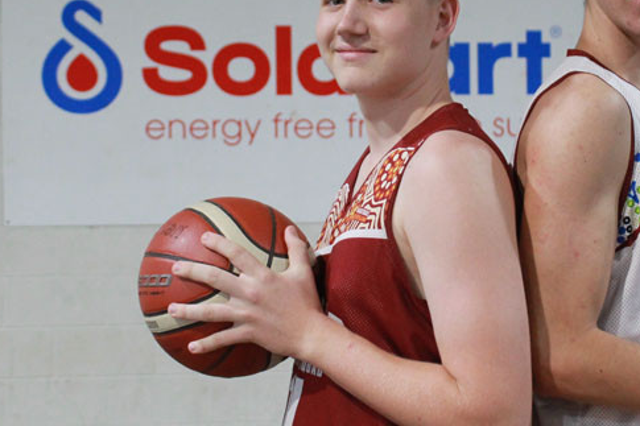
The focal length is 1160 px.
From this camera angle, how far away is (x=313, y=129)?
4314 millimetres

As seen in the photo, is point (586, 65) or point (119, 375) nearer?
point (586, 65)

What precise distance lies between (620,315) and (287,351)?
0.41 m

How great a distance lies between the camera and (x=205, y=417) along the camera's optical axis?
4333mm

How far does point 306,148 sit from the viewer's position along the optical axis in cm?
432

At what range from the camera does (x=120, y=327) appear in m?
4.32

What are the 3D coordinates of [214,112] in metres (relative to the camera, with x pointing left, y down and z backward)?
(0.39, -0.37, -4.31)

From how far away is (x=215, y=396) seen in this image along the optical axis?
4.33m

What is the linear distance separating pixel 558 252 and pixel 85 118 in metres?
3.19

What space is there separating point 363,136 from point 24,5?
1322 millimetres

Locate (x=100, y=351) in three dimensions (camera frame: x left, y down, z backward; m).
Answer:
(0.80, 0.51, -4.31)

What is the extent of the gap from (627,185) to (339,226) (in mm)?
357

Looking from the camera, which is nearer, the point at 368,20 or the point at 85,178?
the point at 368,20

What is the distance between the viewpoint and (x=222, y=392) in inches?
171

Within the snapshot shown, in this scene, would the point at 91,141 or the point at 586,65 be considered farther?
the point at 91,141

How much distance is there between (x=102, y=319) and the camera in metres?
4.31

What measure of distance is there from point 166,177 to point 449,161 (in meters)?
3.08

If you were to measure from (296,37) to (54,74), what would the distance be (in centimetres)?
89

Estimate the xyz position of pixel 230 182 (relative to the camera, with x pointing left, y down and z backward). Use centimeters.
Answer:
(33, -11, -432)

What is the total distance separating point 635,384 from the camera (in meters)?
1.34

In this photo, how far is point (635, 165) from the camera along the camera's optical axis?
4.61 feet
